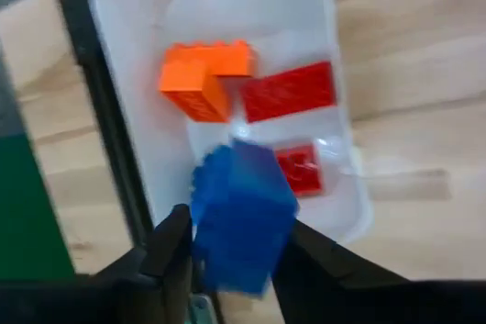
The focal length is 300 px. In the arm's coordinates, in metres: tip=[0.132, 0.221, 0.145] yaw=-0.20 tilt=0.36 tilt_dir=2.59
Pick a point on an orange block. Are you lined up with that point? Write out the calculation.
Orange block: pixel (201, 76)
Going straight down, the gripper lands at: (229, 218)
Offset right in the picture ≈ -0.046 m
Offset up in the picture ≈ 0.058 m
Picture right, in the arm's axes = (cos(yaw), sin(yaw)) = (cos(-0.20), sin(-0.20)) = (0.980, -0.199)
Picture up, in the arm's axes = (-sin(yaw), cos(yaw)) = (0.199, 0.980)
Move = offset right * picture right + offset up * picture up = -0.046 * (0.980, -0.199) + 0.058 * (0.199, 0.980) = (-0.034, 0.066) m
Target = tip + move = (0.132, 0.221) + (-0.034, 0.066) = (0.098, 0.287) m
Length of the move = sqrt((-0.034)^2 + 0.066^2) = 0.074 m
Lined up (within 0.02 m)? 0.074 >= 0.02, so no
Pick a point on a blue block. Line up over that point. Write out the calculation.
Blue block: pixel (240, 218)
Going straight down, the gripper lands at: (229, 218)
Offset right in the picture ≈ 0.011 m
Offset up in the picture ≈ 0.013 m
Picture right, in the arm's axes = (cos(yaw), sin(yaw)) = (cos(-0.20), sin(-0.20)) = (0.980, -0.199)
Picture up, in the arm's axes = (-sin(yaw), cos(yaw)) = (0.199, 0.980)
Move = offset right * picture right + offset up * picture up = 0.011 * (0.980, -0.199) + 0.013 * (0.199, 0.980) = (0.013, 0.011) m
Target = tip + move = (0.132, 0.221) + (0.013, 0.011) = (0.145, 0.232) m
Length of the move = sqrt(0.013^2 + 0.011^2) = 0.017 m
Already lined up (within 0.02 m)? 0.017 < 0.02, so yes
